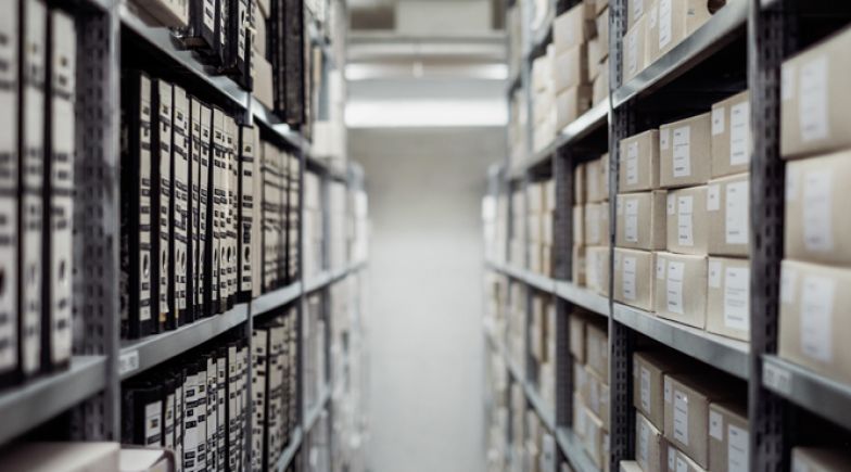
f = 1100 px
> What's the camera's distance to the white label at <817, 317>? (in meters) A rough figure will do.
1.20
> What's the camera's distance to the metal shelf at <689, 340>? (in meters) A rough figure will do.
1.49
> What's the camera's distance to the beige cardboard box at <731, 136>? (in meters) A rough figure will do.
1.45
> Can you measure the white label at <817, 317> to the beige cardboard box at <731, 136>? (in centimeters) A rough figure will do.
33
